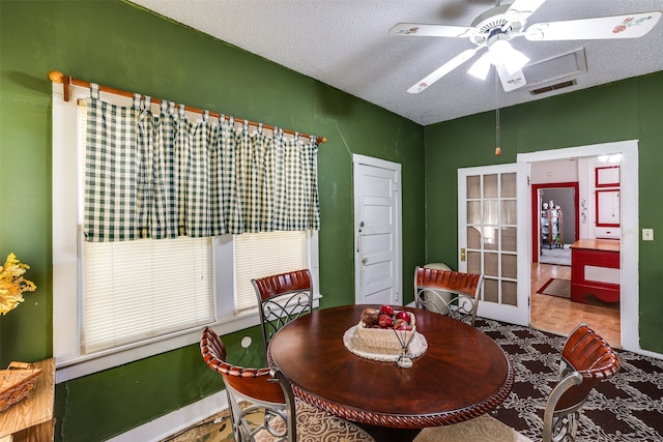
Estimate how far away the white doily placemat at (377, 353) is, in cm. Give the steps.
Edge pixels: (342, 341), (427, 349)
True size: about 38.9 cm
Apparent size = sqrt((427 - 342)^2 + (349 - 341)^2) = 85 px
Focal length: about 300 px
Depth = focal length * true size / apparent size = 300 * 38.9 / 85 = 137.3 cm
